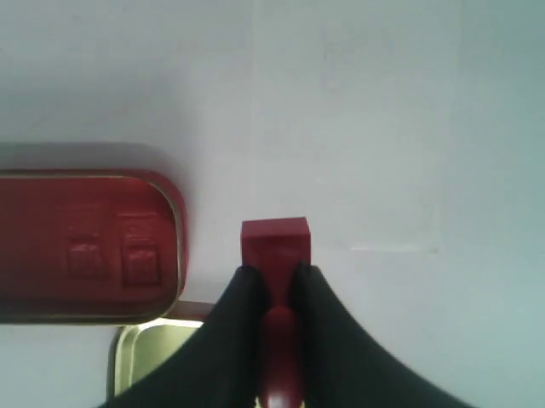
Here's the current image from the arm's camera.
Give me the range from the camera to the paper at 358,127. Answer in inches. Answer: 8.7 inches
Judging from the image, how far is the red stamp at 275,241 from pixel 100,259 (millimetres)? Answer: 147 millimetres
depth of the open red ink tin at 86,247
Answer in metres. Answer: 0.227 metres
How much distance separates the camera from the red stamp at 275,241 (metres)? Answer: 0.117 metres
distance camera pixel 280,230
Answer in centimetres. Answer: 12.0 centimetres
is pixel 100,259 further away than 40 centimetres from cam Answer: no
